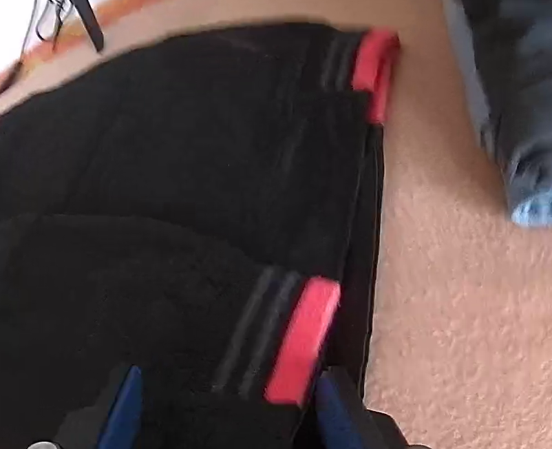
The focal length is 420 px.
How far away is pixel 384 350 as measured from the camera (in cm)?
12.8

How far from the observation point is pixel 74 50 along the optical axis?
14.99 inches

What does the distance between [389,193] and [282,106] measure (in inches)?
2.40

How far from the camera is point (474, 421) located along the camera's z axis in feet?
0.344

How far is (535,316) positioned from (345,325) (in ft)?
0.201

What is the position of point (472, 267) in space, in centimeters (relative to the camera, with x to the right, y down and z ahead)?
(6.4, 1.3, 12.6)

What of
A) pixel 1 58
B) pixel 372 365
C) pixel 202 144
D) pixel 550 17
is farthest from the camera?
pixel 1 58

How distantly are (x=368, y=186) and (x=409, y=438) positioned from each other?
84mm

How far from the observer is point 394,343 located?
0.418ft

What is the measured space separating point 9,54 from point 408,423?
67.8 cm

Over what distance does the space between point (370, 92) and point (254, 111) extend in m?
0.055

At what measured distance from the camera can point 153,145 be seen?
0.208 m

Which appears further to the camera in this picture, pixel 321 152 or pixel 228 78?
pixel 228 78

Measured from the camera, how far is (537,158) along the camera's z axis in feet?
0.287

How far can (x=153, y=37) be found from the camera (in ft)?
0.963

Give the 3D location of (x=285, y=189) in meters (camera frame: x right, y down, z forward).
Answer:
(0.004, -0.013, 0.159)

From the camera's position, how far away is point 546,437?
0.303 ft

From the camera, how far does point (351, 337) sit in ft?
0.412

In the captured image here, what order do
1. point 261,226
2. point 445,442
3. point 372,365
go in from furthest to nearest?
1. point 261,226
2. point 372,365
3. point 445,442

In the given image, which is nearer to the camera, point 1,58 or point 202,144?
point 202,144

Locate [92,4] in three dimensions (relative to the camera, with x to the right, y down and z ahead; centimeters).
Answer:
(-20.9, -27.0, 42.4)

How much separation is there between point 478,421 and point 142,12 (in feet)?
1.245
